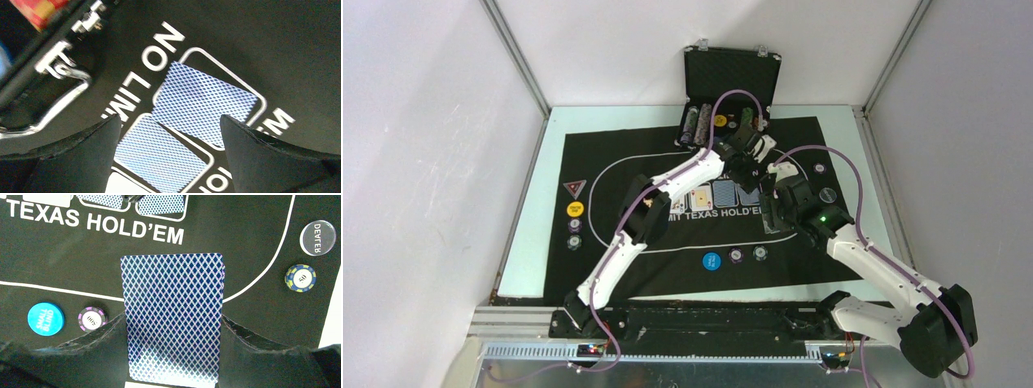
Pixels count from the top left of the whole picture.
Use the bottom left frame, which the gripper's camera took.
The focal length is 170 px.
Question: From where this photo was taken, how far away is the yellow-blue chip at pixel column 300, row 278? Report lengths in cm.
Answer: 25.4cm

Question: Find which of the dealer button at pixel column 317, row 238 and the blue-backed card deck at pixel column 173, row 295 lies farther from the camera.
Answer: the dealer button

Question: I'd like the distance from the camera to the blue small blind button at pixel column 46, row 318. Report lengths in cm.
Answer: 25.2cm

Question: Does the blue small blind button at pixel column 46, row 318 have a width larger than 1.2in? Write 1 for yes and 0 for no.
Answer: 1

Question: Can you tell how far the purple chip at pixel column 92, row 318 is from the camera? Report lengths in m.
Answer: 0.251m

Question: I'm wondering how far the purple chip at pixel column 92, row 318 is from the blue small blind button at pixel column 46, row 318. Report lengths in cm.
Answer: 7.0cm

